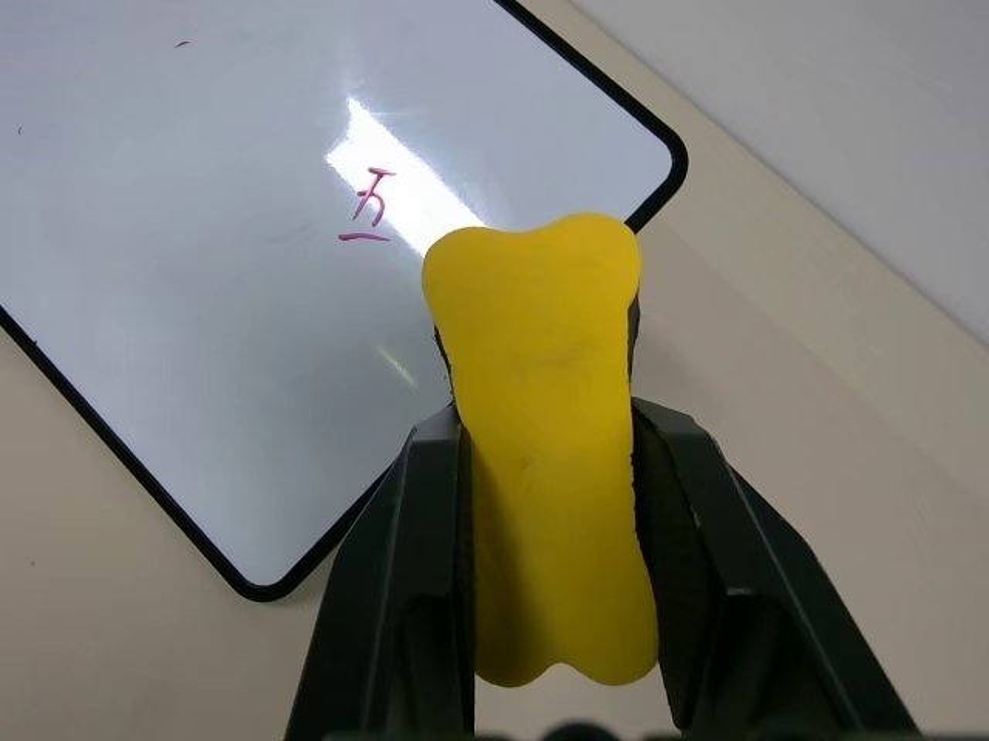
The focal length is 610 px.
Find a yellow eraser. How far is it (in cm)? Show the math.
Location: (530, 304)
Edges: (529, 231), (550, 664)
Span in pixels = √((550 - 529)² + (664 - 231)²) = 434 px
True span ≈ 6.5 cm
Depth = focal length · true span / span in pixels = 610 · 6.5 / 434 = 9.1 cm
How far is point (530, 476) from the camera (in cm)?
8.3
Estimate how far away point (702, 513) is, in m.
0.07
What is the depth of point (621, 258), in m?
0.10
